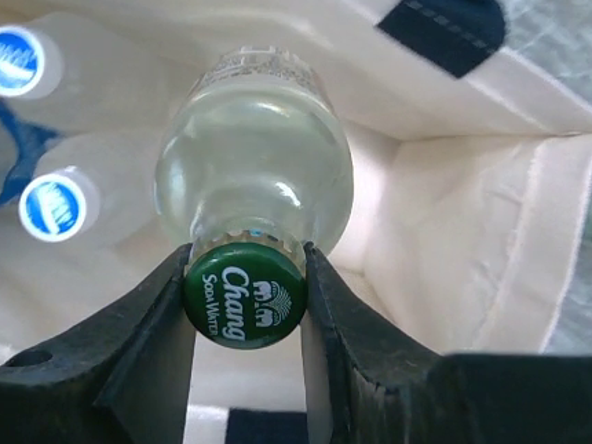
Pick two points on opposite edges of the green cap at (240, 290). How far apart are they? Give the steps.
Real size ~ 2.7 cm
Opposite edges: (185, 290), (306, 290)
Size in the image = 306 - 185 = 121 px
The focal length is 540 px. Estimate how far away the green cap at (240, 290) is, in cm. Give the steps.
Distance from the camera = focal length * real size / size in the image = 540 * 2.7 / 121 = 12.0 cm
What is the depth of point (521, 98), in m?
0.205
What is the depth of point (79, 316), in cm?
28.9
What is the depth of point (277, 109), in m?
0.170
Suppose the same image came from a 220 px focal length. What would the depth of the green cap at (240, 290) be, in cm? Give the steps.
Distance from the camera = focal length * real size / size in the image = 220 * 2.7 / 121 = 4.9 cm
